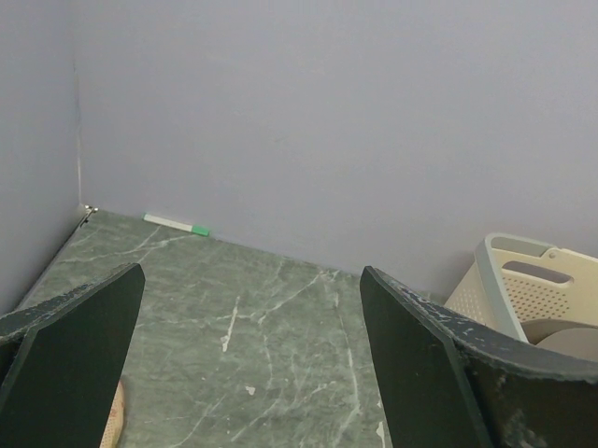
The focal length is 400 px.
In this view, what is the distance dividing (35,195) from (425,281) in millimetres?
660

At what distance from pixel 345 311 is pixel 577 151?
415mm

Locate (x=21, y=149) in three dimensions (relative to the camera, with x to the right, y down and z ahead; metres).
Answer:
(-0.349, -0.094, 0.479)

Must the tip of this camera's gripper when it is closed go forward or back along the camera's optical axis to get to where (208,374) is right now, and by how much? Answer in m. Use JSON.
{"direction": "forward", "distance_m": 0.371}

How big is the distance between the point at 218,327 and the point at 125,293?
1.543ft

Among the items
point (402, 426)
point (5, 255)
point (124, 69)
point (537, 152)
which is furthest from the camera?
point (537, 152)

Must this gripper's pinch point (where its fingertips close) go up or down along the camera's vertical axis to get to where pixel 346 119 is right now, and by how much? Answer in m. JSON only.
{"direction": "up", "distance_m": 0.171}

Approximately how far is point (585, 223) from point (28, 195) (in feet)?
2.76

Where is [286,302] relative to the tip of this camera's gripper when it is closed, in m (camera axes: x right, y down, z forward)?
(-0.003, 0.109, 0.505)

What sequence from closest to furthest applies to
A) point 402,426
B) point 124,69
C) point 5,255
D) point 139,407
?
point 402,426 → point 139,407 → point 5,255 → point 124,69

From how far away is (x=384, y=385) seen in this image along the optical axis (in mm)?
121

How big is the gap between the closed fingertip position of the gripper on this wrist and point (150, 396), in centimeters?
41.1

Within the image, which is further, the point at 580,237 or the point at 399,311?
the point at 580,237

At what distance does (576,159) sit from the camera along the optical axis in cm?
61.6

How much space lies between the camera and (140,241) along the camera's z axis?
66.3 cm

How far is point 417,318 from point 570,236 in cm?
72.8

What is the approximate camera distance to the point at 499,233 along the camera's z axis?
61.0 centimetres

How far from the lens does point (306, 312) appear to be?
0.65 meters

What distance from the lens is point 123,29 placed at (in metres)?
0.54

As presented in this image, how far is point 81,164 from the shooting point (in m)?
0.66

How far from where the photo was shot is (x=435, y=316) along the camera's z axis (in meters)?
0.10

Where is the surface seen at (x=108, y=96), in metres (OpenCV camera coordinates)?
(-0.289, -0.194, 0.590)

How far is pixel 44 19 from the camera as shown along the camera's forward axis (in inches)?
18.17

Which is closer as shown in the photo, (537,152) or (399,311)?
(399,311)

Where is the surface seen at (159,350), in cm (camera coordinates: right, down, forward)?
(-18.7, 17.0, 52.4)

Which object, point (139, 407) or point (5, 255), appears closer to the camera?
point (139, 407)

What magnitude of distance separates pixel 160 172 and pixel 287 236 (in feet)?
0.80
